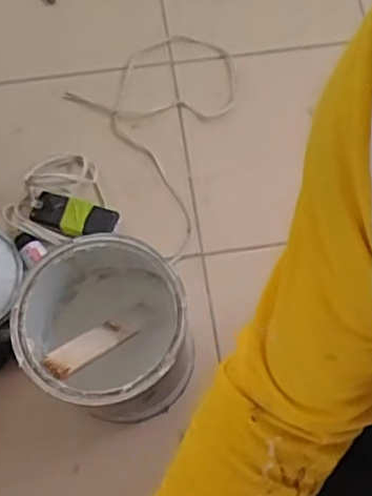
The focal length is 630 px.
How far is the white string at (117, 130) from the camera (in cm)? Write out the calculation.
Edge pixels: (67, 91), (178, 261)
Physical span ≈ 29.1 cm
Span in pixels = √((178 - 67)² + (261 - 91)²) = 203 px
Depth = focal length × physical span / span in pixels = 630 × 29.1 / 203 = 90.3 cm
